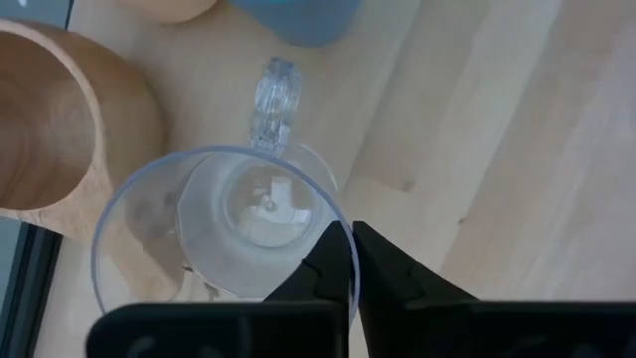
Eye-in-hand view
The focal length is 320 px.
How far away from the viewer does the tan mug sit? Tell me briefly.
About 7.5 inches from the camera.
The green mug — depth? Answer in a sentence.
I don't see any green mug in this image.
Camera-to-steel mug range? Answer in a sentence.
This photo doesn't show any steel mug.
